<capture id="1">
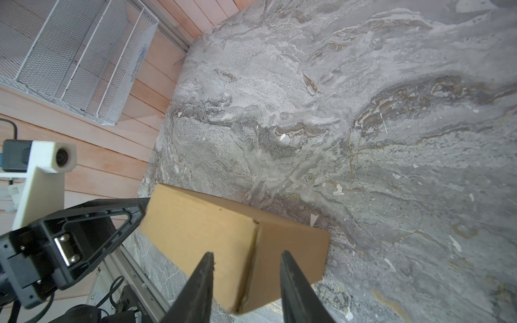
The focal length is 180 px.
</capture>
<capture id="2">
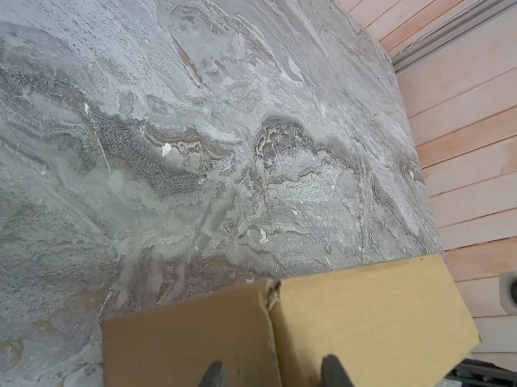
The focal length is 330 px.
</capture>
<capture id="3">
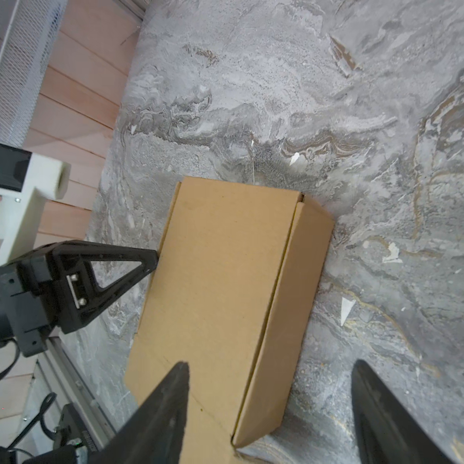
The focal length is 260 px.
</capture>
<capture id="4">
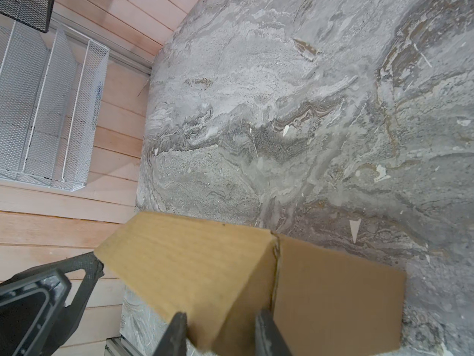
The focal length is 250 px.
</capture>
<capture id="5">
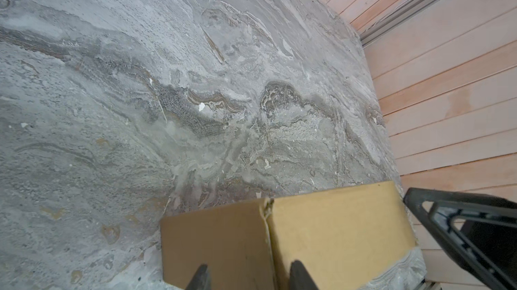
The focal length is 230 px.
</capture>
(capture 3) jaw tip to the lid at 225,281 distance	10.5 centimetres
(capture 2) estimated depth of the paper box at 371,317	11.7 centimetres
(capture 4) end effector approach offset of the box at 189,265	3.1 centimetres
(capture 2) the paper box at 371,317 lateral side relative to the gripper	Right
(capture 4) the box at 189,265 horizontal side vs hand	Left
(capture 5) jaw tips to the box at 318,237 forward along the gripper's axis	2.4 centimetres
